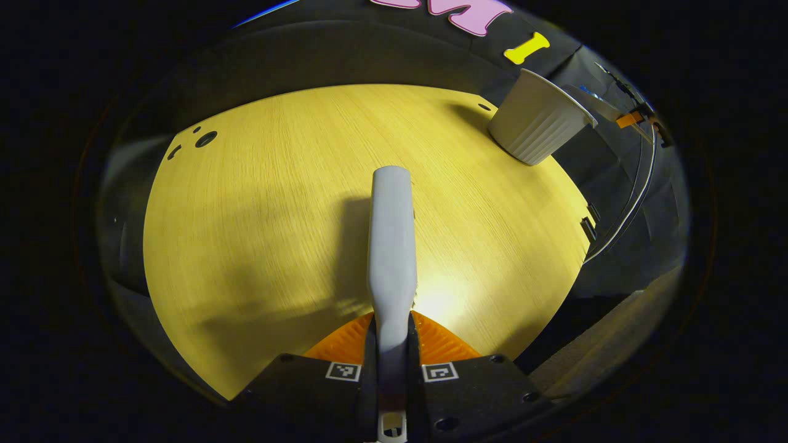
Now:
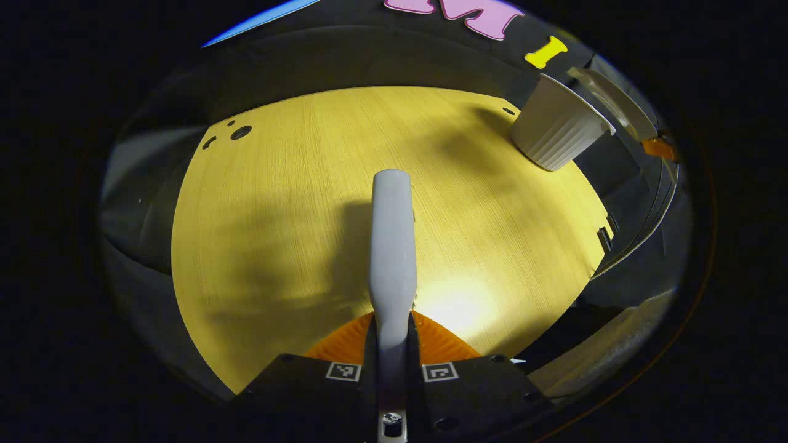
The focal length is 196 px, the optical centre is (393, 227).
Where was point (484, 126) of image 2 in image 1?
[463, 122]
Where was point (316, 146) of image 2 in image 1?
[288, 149]
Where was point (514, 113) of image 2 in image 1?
[491, 109]
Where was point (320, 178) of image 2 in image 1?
[293, 184]
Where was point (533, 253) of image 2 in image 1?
[524, 249]
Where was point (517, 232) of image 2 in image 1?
[506, 230]
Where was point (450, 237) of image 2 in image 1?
[440, 241]
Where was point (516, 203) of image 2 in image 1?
[502, 199]
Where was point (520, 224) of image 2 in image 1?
[508, 221]
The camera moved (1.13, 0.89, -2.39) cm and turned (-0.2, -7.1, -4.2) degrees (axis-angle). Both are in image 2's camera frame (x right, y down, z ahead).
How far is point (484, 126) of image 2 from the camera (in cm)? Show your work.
Same point in image 1: (463, 122)
Lens distortion: too large to triangulate
Depth by eye ≈ 42.1 cm
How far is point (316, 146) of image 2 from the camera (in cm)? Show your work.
Same point in image 1: (288, 149)
Lens distortion: too large to triangulate
Depth by eye ≈ 30.7 cm
